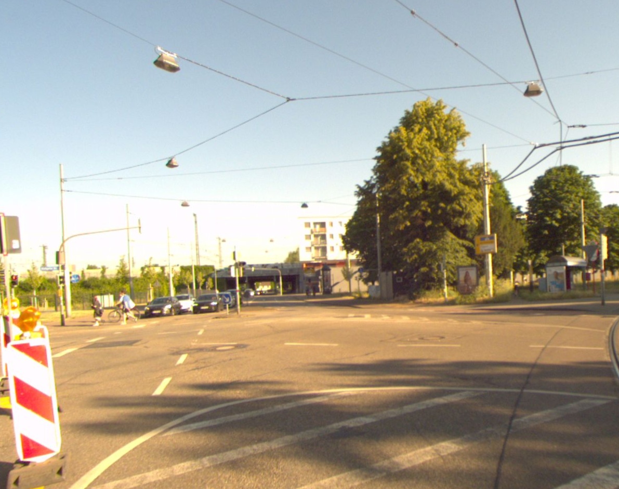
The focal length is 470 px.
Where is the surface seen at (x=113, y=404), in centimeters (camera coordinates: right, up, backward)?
(-292, -250, -785)

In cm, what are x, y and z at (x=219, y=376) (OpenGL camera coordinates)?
(-163, -256, -946)

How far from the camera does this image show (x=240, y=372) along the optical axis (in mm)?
9684

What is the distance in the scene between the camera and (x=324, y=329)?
16.1 metres

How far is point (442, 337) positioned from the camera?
12.6 metres

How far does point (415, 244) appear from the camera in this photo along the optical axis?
35652 millimetres

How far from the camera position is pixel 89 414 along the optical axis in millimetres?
7356

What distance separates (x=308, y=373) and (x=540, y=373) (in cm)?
416

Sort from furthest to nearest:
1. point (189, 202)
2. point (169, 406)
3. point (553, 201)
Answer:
point (553, 201) > point (189, 202) > point (169, 406)

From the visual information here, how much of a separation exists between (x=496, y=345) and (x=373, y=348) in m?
2.98

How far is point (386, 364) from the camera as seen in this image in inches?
358

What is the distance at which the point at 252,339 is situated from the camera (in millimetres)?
14784

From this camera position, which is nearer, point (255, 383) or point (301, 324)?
point (255, 383)

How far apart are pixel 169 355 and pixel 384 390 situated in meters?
7.50

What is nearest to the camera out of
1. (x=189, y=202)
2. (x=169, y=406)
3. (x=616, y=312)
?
(x=169, y=406)

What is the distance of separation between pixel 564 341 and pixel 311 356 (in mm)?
6181

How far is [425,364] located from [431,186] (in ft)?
107

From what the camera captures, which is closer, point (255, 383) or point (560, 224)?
point (255, 383)

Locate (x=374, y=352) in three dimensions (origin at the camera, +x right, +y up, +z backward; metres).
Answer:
(1.58, -2.48, -10.70)

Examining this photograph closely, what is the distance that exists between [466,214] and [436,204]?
2.39m

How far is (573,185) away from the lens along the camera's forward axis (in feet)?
148

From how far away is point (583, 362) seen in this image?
25.8ft

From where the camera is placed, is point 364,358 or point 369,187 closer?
point 364,358
